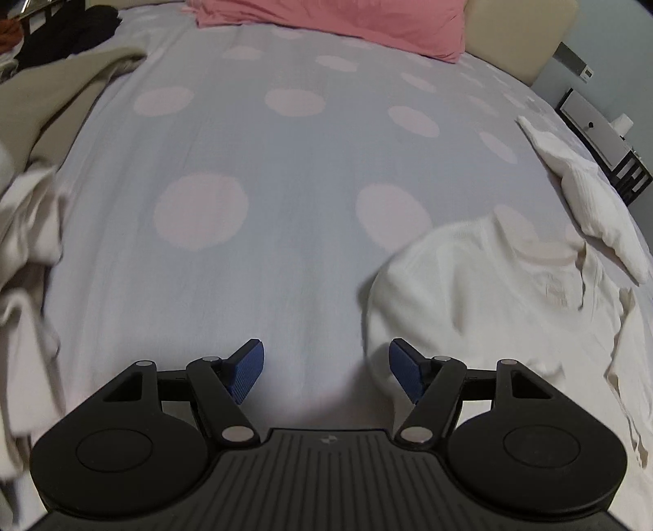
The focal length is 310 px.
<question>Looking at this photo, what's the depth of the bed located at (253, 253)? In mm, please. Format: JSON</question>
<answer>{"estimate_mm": 183}</answer>
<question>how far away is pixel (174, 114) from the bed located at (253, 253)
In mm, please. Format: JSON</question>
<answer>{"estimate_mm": 187}</answer>
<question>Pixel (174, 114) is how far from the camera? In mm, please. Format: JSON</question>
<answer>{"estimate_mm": 240}</answer>
